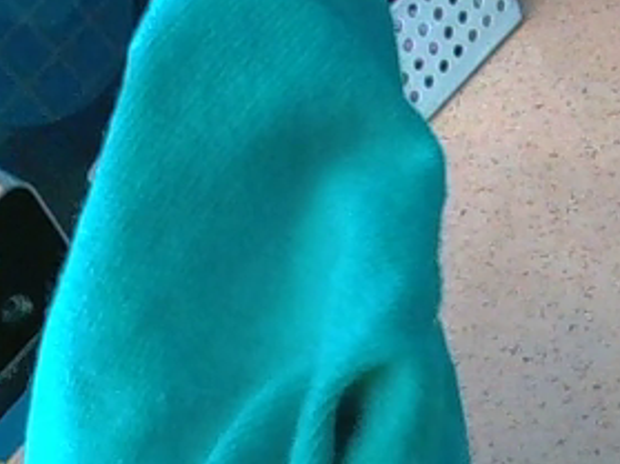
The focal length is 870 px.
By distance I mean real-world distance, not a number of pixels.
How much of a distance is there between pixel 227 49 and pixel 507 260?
42.2cm

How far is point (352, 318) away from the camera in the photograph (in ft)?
0.25

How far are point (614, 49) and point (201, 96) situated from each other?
1.756 ft

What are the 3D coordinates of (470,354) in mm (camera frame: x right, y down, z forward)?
(81, 63, 448)

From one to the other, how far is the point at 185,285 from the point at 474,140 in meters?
0.52

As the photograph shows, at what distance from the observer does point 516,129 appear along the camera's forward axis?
565 millimetres

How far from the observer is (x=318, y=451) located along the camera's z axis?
2.84 inches

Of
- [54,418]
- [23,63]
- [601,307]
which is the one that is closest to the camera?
[54,418]

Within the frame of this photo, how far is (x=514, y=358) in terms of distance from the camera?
0.43 metres

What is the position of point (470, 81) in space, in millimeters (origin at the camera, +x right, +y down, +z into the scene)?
(109, -102, 634)

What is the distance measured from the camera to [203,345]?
0.08 metres

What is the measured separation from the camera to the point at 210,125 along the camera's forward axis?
7.8 centimetres

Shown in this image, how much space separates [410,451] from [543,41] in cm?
58.5

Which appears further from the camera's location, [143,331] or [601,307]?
[601,307]

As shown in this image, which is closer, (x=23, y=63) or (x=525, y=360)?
(x=525, y=360)

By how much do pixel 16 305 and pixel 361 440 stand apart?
15.4 cm

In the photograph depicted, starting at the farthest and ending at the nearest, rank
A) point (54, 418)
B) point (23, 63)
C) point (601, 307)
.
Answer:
point (23, 63) → point (601, 307) → point (54, 418)

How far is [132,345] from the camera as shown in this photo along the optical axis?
7.5 centimetres

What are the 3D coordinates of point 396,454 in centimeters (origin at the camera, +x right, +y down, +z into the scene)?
(0.7, 1.9, 7.3)

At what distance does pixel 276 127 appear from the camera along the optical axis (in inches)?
3.17

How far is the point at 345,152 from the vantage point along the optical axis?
83mm

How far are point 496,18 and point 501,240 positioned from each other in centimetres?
20.1

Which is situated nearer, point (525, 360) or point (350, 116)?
point (350, 116)
